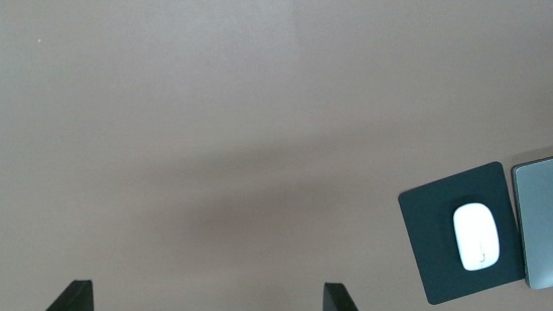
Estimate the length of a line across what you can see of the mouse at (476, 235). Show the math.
Actual size ≈ 6.0 cm
Edges: (456, 240), (497, 231)
Apparent size = √((497 − 456)² + (240 − 231)²) = 42 px
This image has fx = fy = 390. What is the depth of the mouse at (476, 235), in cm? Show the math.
Distance from the camera = focal length × actual size / apparent size = 390 × 6.0 / 42 = 55.7 cm
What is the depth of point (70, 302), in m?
0.131
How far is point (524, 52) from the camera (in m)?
0.548
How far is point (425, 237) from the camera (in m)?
0.610
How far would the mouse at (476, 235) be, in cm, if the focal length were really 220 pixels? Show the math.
Distance from the camera = focal length × actual size / apparent size = 220 × 6.0 / 42 = 31.4 cm
